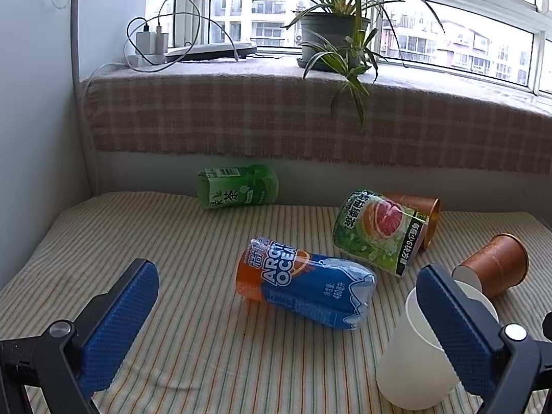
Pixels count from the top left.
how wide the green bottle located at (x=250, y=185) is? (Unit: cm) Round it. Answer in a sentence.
The true width of the green bottle located at (x=250, y=185) is 6 cm.
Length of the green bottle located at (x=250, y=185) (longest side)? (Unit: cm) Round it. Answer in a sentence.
Lengthwise, the green bottle located at (x=250, y=185) comes in at around 12 cm.
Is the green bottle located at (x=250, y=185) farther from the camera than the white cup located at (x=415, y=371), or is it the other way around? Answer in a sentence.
Of the two, the green bottle located at (x=250, y=185) and the white cup located at (x=415, y=371), the farther is the green bottle.
